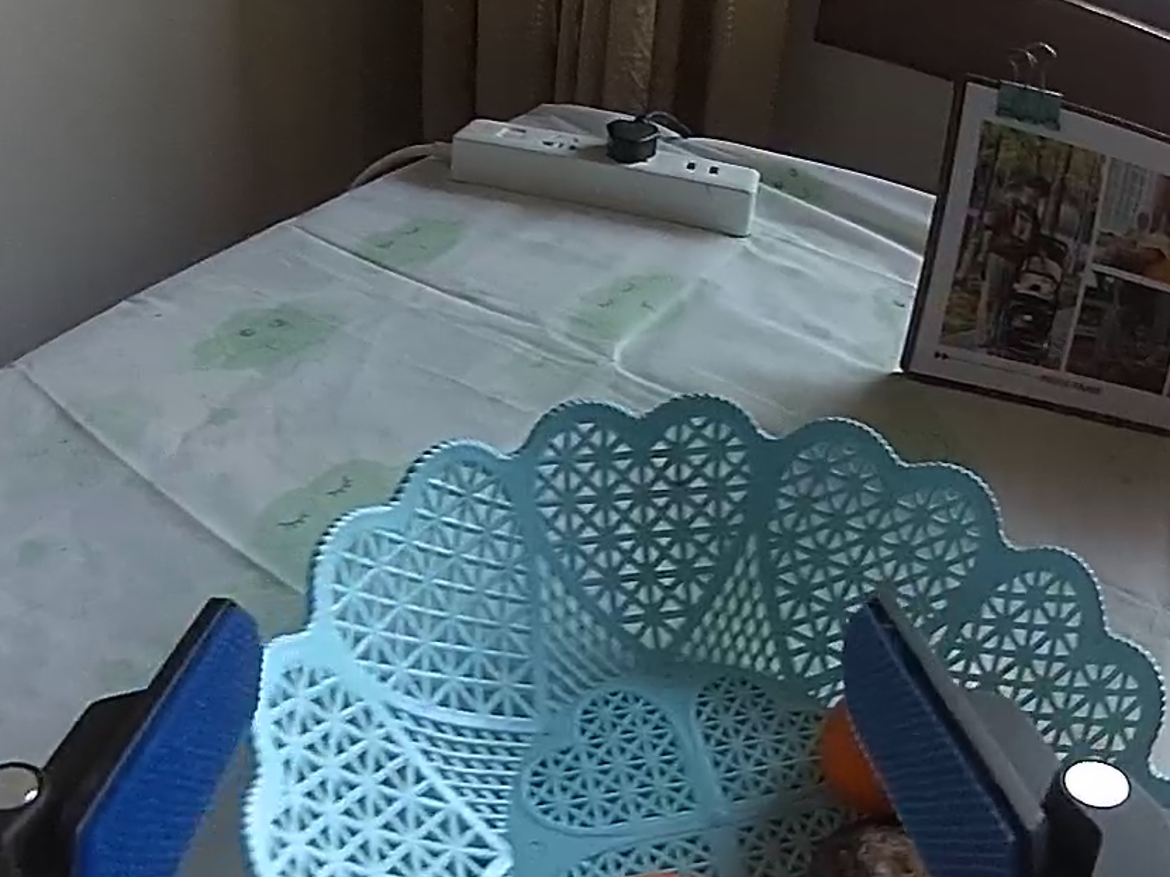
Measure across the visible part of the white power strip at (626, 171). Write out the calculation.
Actual size ≈ 18.6 cm
Endpoints: (453, 137), (756, 198)
Apparent size = √((756 − 453)² + (198 − 137)²) = 309 px
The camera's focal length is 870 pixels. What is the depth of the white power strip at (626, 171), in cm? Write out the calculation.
Distance from the camera = focal length × actual size / apparent size = 870 × 18.6 / 309 = 52.4 cm
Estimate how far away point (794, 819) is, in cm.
19.5
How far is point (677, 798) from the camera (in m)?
0.20
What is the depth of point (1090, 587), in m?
0.20
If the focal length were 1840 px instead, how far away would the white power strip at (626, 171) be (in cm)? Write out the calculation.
Distance from the camera = focal length × actual size / apparent size = 1840 × 18.6 / 309 = 110.8 cm
